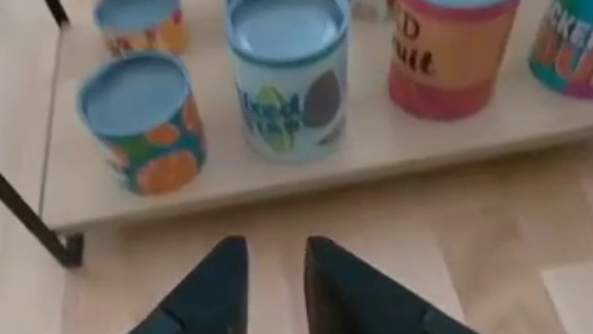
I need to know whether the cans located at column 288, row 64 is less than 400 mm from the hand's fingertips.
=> yes
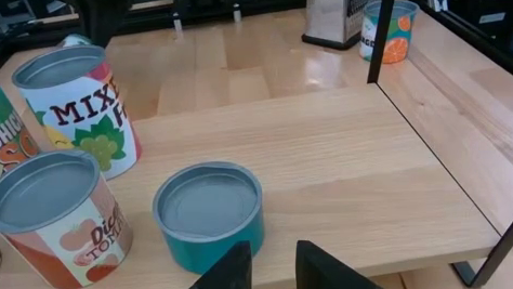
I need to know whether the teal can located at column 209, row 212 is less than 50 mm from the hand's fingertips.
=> no
